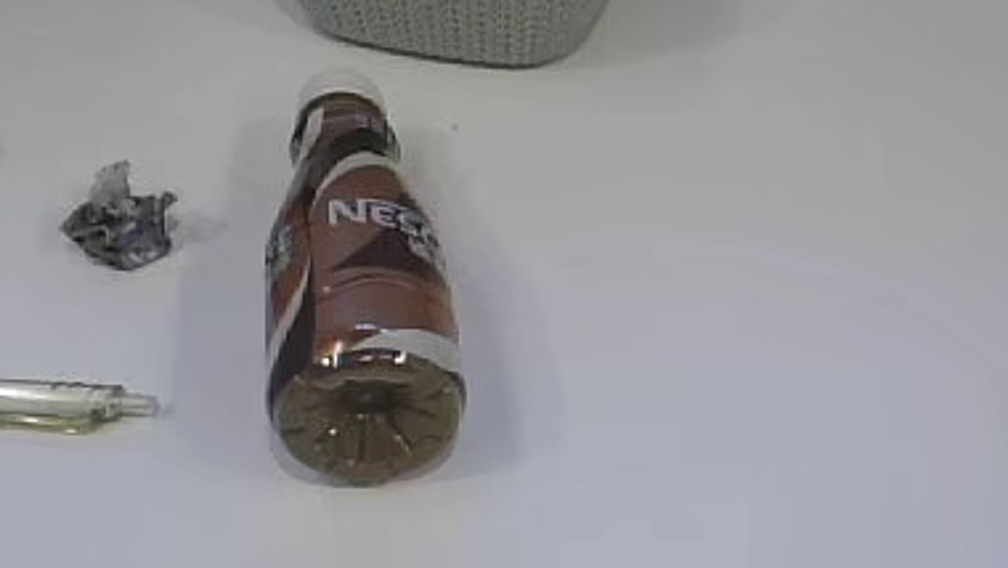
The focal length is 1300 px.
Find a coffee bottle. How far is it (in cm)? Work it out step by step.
Location: (364, 359)
Edge pixels: (269, 278), (444, 275)
Apparent span = sqrt((444 - 269)^2 + (278 - 275)^2) = 175 px
Physical span ≈ 5.2 cm
Depth = focal length * physical span / apparent span = 1300 * 5.2 / 175 = 38.6 cm
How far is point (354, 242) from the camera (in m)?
0.391
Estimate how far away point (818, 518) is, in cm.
40.6
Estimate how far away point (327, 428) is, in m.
0.383
